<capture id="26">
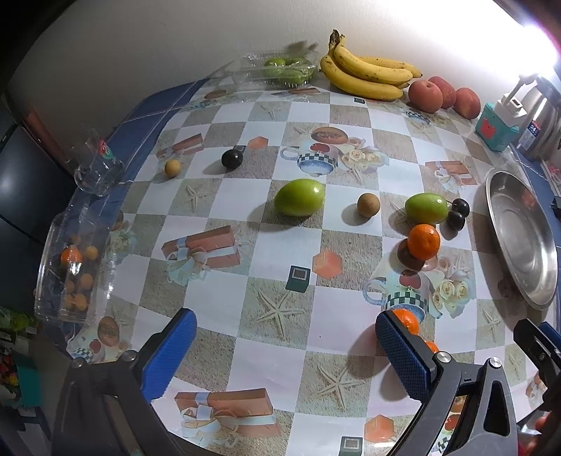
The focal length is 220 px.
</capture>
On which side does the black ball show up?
right
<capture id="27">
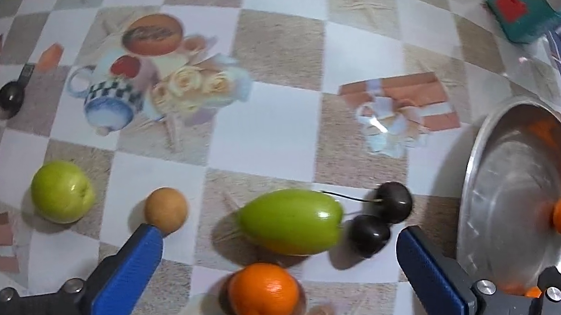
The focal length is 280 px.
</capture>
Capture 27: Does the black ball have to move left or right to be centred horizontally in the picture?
left
